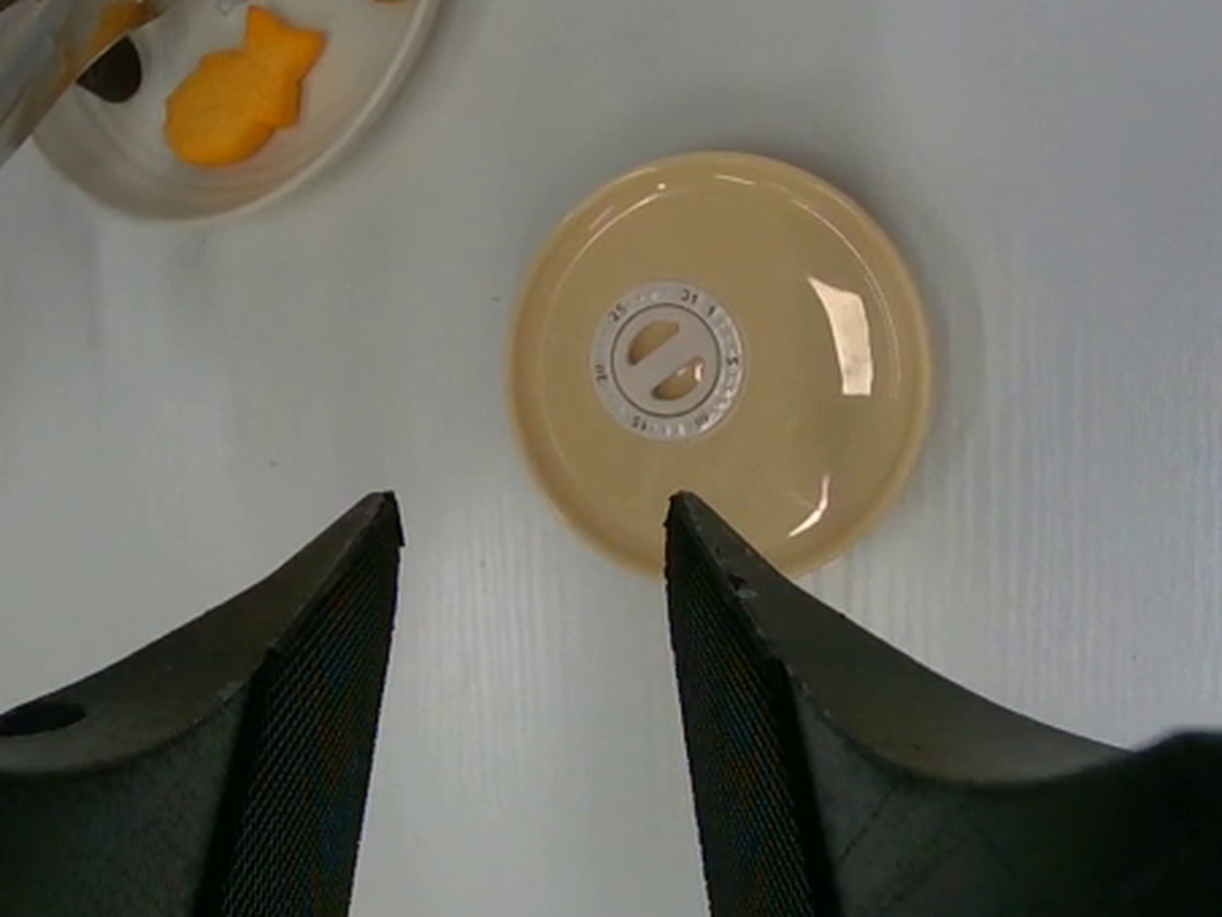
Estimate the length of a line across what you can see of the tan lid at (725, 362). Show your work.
Actual span: about 11.3 cm
Edges: (512, 362), (928, 362)
Span in pixels = 928 - 512 = 416 px
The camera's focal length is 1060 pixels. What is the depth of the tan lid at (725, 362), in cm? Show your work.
Distance from the camera = focal length * actual span / span in pixels = 1060 * 11.3 / 416 = 28.8 cm
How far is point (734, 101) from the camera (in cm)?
28.8
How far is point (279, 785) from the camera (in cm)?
8.1
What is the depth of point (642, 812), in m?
0.302
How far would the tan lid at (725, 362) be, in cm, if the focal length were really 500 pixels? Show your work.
Distance from the camera = focal length * actual span / span in pixels = 500 * 11.3 / 416 = 13.6 cm
